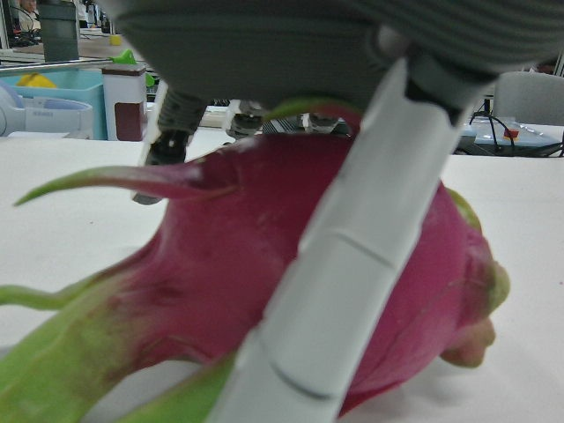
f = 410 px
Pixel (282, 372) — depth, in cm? 6.5 centimetres.
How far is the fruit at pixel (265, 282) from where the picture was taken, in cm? 10.1 centimetres.
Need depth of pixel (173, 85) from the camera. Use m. 0.098 metres.
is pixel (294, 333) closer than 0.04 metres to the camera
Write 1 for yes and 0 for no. 0
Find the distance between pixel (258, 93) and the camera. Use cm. 9.9 centimetres.
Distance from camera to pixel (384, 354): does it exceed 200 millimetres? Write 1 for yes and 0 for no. 0
